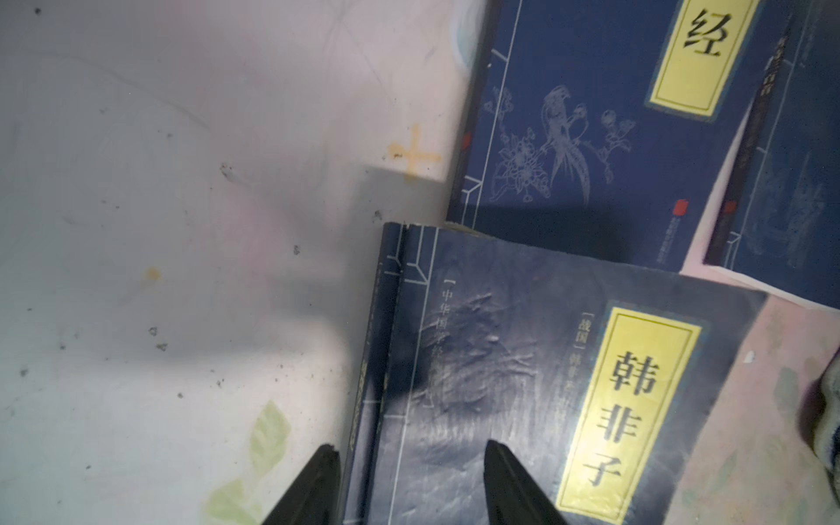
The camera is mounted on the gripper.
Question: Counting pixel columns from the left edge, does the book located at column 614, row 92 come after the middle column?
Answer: yes

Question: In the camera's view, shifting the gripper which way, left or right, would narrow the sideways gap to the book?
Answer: right

